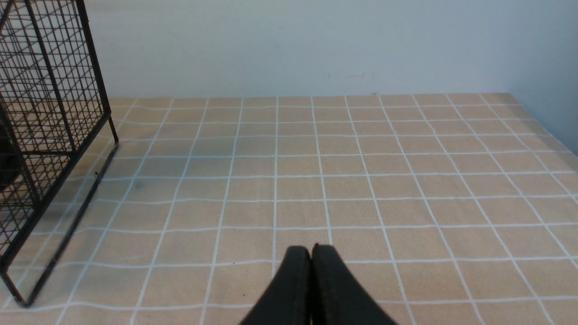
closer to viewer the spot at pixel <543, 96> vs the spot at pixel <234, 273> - The spot at pixel <234, 273>
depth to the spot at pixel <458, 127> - 20.5 inches
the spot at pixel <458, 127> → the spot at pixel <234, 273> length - 13.7 inches
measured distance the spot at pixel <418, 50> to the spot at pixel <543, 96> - 8.4 inches
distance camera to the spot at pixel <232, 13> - 20.7 inches
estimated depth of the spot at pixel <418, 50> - 22.1 inches
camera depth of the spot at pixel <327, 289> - 3.4 inches
